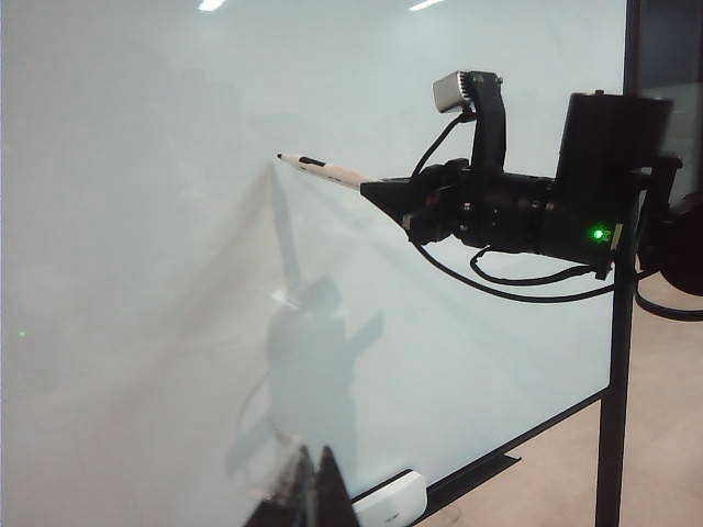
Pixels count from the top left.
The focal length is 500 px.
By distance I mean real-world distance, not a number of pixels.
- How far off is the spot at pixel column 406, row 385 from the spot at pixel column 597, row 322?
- 15.8 inches
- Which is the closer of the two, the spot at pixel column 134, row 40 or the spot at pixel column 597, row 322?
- the spot at pixel column 134, row 40
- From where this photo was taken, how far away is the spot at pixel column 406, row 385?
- 25.5 inches
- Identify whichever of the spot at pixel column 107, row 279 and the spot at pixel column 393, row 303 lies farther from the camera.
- the spot at pixel column 393, row 303
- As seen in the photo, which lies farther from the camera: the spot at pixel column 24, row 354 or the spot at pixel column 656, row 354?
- the spot at pixel column 656, row 354
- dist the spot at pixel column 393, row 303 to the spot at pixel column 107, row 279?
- 12.5 inches
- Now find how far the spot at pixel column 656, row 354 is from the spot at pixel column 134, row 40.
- 99.1 inches
